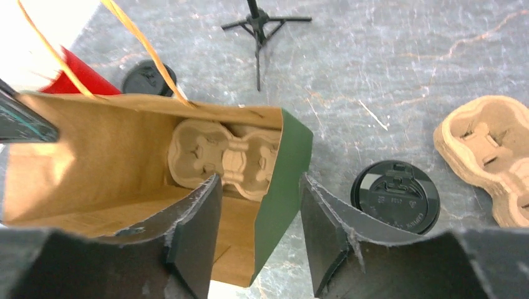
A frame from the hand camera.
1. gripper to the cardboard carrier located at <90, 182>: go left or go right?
Going by the photo, left.
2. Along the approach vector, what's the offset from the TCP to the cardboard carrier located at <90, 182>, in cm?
Looks like 6.4 cm.
